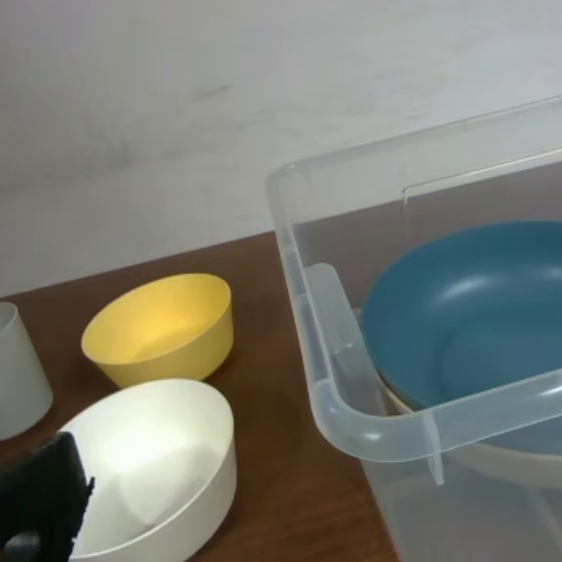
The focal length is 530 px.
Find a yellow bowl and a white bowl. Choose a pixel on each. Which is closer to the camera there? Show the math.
Yellow bowl: at (161, 330), depth ~ 44.7 cm
White bowl: at (153, 433), depth ~ 33.9 cm
Compare the depths: 33.9 < 44.7
Closer: white bowl
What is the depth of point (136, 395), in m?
0.33
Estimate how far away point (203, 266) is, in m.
0.59
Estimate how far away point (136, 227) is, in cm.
62.0
